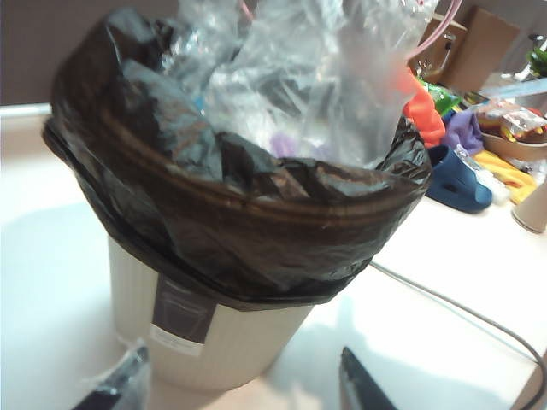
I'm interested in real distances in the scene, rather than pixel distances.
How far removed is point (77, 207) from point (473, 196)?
0.698 meters

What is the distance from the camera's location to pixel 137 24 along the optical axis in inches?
9.58

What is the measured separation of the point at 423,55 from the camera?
992mm

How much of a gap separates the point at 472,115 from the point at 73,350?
963 mm

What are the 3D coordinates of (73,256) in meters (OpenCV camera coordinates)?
(-0.231, 0.056, 0.436)

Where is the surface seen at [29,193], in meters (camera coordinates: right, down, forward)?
(-0.312, -0.016, 0.483)

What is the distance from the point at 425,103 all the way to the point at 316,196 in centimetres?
80.9

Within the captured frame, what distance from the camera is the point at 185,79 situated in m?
0.239

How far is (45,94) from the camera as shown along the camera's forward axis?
0.581 meters

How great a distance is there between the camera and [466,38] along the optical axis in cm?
120.7

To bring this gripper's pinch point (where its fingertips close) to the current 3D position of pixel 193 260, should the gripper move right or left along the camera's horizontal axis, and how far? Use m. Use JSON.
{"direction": "left", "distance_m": 0.038}

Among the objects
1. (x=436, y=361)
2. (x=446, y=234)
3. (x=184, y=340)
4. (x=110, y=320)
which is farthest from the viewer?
(x=446, y=234)

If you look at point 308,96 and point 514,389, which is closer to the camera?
point 308,96

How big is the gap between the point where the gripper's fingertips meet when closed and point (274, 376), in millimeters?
334

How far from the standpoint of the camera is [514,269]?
67.5 cm

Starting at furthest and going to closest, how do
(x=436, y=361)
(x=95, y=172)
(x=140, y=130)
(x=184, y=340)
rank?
(x=436, y=361), (x=184, y=340), (x=95, y=172), (x=140, y=130)

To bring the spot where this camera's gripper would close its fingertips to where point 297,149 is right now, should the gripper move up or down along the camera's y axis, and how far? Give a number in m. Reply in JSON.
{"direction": "up", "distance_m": 0.068}

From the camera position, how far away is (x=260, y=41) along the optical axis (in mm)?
253

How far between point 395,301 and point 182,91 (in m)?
0.430

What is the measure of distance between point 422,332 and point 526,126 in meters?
0.673

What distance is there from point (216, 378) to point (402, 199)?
0.231 meters

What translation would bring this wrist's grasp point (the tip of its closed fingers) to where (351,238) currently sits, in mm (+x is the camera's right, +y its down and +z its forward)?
(47, -21, 110)

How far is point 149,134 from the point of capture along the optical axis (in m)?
0.188

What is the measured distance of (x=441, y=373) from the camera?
463mm

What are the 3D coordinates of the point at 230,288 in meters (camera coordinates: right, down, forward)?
(-0.030, 0.048, 0.227)

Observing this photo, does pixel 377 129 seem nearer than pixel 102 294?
Yes

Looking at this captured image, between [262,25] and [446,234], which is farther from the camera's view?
[446,234]
